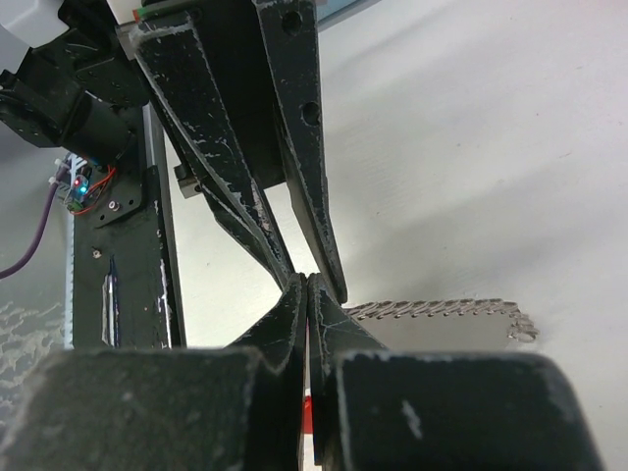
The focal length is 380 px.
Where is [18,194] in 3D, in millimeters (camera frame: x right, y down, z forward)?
(-391, -55, 501)

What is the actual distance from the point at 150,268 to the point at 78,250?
111 mm

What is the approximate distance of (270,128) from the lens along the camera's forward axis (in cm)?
16.7

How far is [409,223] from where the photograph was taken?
28.7cm

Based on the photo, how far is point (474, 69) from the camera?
31.0 centimetres

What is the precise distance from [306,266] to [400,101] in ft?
0.530

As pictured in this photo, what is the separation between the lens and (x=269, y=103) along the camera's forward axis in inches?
6.26

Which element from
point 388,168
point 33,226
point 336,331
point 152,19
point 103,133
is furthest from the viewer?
point 33,226

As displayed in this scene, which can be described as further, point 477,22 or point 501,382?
point 477,22

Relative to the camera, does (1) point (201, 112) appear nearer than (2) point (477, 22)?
Yes

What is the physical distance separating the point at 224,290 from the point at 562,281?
0.251 meters

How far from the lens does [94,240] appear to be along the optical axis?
408mm

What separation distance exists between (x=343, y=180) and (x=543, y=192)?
0.480 feet

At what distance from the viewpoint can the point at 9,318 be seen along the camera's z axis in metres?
0.423

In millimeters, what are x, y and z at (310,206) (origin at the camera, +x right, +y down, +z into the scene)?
(-1, -12, 154)

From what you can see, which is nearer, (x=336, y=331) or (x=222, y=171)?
(x=336, y=331)

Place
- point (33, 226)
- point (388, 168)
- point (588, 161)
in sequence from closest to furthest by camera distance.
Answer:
point (588, 161) → point (388, 168) → point (33, 226)

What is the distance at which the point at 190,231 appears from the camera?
0.367 metres

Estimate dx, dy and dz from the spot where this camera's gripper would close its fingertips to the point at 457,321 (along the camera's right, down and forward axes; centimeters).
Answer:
(9.6, 3.9, 10.1)

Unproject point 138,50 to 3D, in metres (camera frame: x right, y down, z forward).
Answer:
(-0.055, -0.058, 0.119)

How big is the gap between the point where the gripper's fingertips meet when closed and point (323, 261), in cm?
1.4

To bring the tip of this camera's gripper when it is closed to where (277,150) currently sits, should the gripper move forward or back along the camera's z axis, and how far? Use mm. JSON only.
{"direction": "forward", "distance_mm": 27}

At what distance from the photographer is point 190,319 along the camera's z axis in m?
0.333

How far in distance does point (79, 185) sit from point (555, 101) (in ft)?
1.558

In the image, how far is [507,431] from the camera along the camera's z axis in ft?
0.100

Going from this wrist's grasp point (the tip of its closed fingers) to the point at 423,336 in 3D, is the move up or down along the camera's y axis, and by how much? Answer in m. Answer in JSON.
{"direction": "down", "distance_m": 0.049}

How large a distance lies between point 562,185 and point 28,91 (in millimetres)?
421
